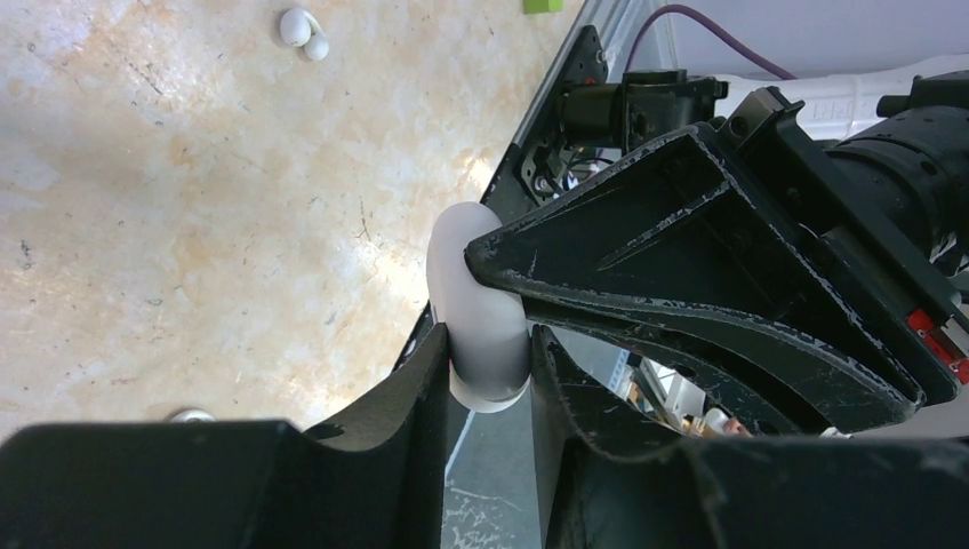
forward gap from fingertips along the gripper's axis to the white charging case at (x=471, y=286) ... 0.6 centimeters
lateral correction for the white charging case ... Left 0.6 centimeters
